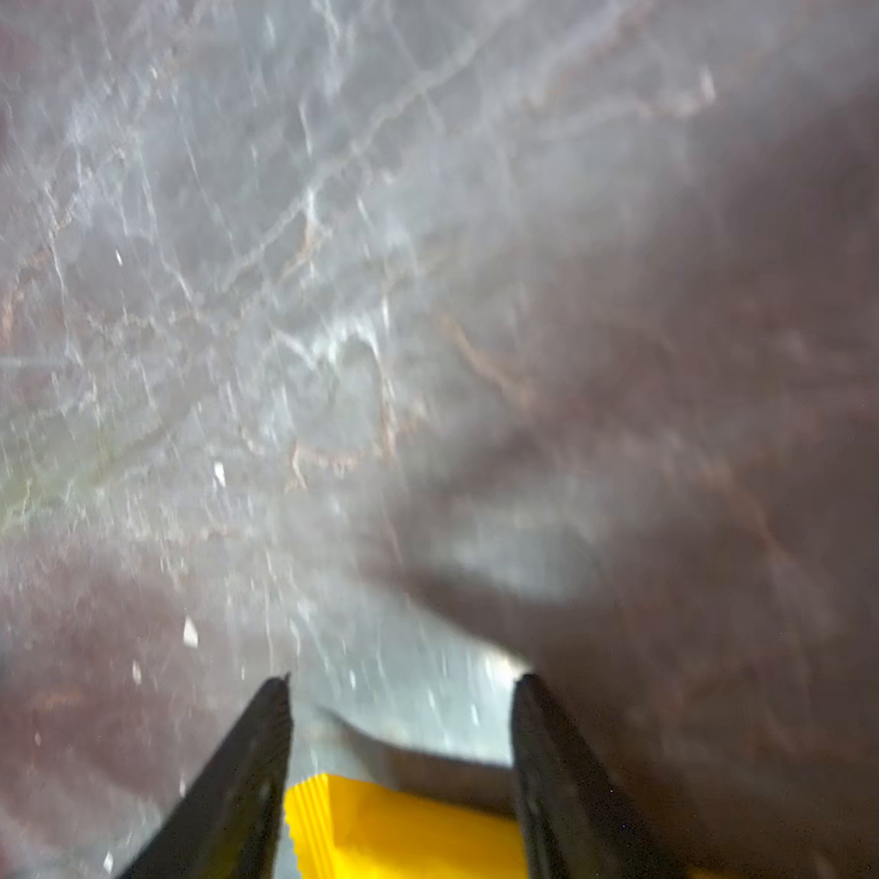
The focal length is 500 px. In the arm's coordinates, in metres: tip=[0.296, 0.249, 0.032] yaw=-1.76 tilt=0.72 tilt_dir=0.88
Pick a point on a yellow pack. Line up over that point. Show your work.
Yellow pack: at (398, 830)
Going straight down, the gripper lands at: (441, 660)
Error right in the picture: about -0.002 m
Error up in the picture: about -0.031 m
Picture right, in the arm's axes = (cos(yaw), sin(yaw)) = (cos(-1.76), sin(-1.76)) = (-0.188, -0.982)
Picture up, in the arm's axes = (-sin(yaw), cos(yaw)) = (0.982, -0.188)
Move = error right * picture right + error up * picture up = -0.002 * (-0.188, -0.982) + (-0.031) * (0.982, -0.188) = (-0.030, 0.008) m
New position = tip + move = (0.296, 0.249) + (-0.030, 0.008) = (0.266, 0.257) m
Length of the move = sqrt((-0.030)^2 + 0.008^2) = 0.031 m
Lined up already (within 0.02 m)? 0.031 >= 0.02, so no
